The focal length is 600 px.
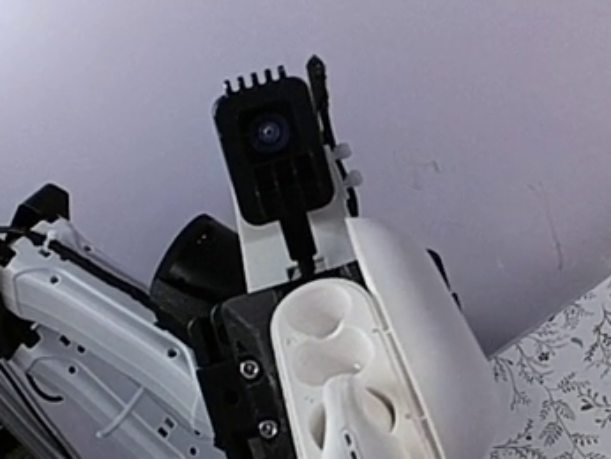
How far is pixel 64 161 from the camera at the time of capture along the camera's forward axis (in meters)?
0.625

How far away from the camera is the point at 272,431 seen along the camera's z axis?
19.5 centimetres

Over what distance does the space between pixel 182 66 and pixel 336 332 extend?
0.540 metres

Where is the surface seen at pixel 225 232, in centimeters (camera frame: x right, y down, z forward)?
(-4.2, 0.1, 31.4)

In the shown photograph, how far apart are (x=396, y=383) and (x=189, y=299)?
20.7 centimetres

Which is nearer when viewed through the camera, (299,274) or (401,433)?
(401,433)

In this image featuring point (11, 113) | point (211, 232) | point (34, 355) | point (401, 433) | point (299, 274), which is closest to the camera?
point (401, 433)

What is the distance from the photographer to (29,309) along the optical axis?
1.228ft

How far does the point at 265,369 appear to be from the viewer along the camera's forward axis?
0.612 ft

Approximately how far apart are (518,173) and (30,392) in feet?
2.114

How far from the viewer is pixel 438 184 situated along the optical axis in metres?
0.665

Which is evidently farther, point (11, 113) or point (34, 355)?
point (11, 113)

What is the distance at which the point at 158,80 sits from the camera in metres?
0.613

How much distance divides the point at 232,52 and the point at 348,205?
42.3 centimetres

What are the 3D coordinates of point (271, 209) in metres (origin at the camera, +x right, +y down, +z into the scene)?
(-0.012, -0.007, 0.217)

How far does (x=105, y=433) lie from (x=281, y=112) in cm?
34.4

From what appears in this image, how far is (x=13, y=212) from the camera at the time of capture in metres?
0.633

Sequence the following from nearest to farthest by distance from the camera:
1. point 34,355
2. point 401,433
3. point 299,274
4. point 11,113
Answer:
point 401,433, point 299,274, point 34,355, point 11,113

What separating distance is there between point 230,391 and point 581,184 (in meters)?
0.603

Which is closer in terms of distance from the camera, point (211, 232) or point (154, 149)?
point (211, 232)

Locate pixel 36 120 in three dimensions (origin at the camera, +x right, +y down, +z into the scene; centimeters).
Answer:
(-29.6, -11.9, 61.2)

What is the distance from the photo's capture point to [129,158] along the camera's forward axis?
630 millimetres

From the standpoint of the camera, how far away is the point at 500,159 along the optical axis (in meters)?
0.664
